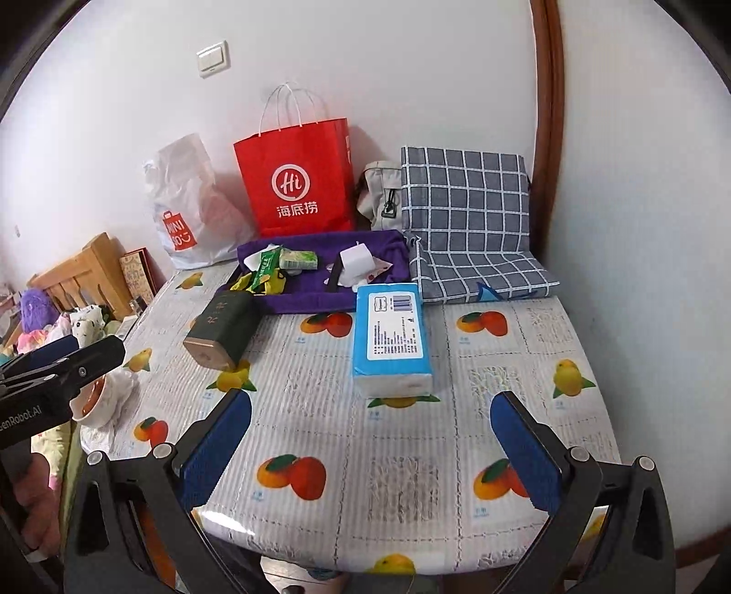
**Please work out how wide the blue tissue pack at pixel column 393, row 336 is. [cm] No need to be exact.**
Around 9cm

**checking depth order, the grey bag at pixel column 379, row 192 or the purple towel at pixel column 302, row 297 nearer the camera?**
The purple towel

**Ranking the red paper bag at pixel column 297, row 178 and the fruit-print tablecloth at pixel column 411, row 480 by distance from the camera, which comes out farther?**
The red paper bag

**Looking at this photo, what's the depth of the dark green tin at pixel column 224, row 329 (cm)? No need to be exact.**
Around 36cm

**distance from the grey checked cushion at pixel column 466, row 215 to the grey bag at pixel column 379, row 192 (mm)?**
Around 190mm

